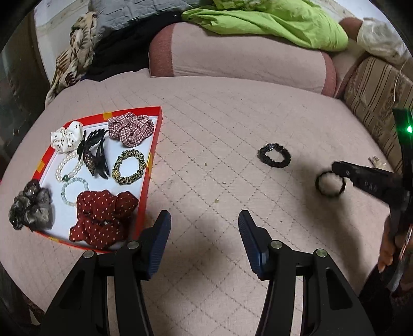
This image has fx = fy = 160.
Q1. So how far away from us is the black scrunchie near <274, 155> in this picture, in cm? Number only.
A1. 25.8

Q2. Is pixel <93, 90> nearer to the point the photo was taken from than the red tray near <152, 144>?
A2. No.

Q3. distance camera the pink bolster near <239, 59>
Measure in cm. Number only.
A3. 44.0

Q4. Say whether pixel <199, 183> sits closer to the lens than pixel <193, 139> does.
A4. Yes.

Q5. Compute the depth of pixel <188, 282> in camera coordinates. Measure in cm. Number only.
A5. 14.1

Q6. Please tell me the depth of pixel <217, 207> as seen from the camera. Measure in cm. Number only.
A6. 19.9

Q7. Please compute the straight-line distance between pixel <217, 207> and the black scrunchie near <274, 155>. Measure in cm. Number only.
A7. 14.2

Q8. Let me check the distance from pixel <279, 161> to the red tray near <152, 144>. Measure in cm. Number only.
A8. 21.0

